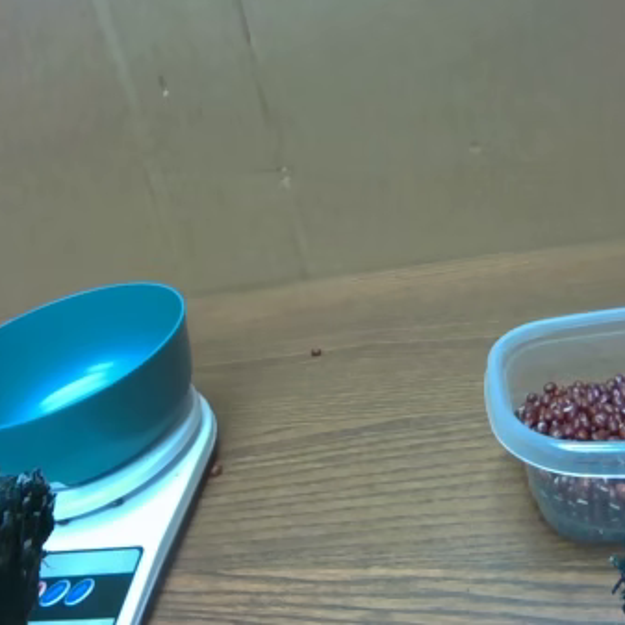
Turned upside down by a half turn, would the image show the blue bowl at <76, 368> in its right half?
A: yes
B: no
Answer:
A
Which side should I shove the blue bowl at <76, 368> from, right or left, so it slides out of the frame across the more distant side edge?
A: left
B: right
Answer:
A
